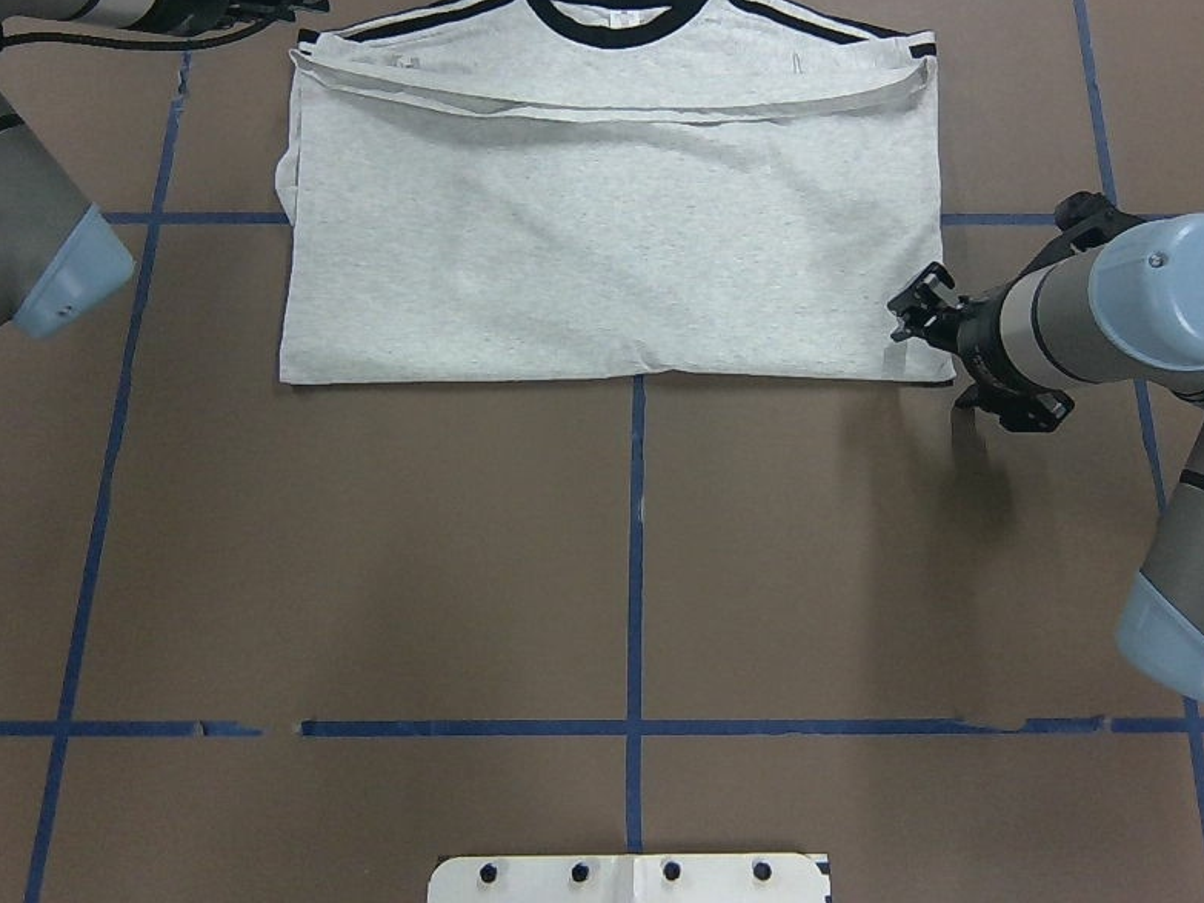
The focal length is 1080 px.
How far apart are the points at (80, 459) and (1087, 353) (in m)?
0.721
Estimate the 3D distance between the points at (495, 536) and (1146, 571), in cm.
44.5
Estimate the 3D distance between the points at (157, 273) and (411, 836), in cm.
48.5
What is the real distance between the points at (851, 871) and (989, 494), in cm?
28.7
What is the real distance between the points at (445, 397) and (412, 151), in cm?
21.7
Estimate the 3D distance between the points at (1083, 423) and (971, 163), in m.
0.243
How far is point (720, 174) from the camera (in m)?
0.908
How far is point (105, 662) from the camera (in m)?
0.765
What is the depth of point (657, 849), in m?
0.724
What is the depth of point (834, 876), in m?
0.720
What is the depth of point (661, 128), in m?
0.916
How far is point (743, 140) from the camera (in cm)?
90.6
